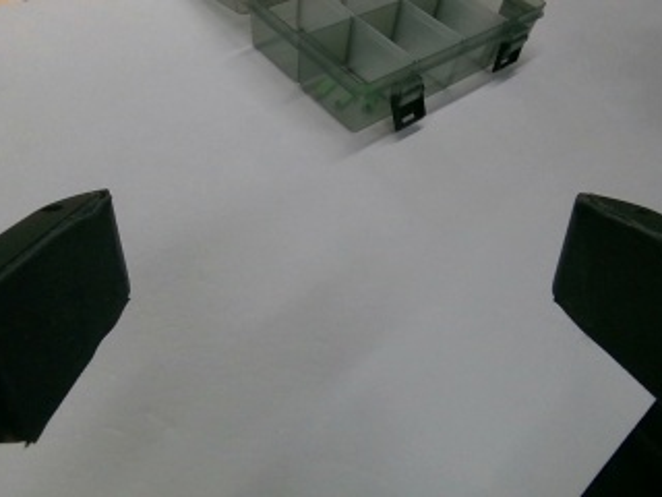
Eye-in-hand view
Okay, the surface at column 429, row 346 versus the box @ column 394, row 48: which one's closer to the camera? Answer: surface at column 429, row 346
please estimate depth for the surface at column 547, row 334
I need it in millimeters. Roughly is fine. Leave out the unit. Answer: 238
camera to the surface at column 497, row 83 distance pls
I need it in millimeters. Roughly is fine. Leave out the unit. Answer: 360
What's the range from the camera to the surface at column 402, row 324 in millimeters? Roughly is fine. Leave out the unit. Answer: 231
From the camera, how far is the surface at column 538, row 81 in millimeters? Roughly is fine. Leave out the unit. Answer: 367
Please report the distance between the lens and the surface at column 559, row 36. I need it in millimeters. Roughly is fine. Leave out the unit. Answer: 413
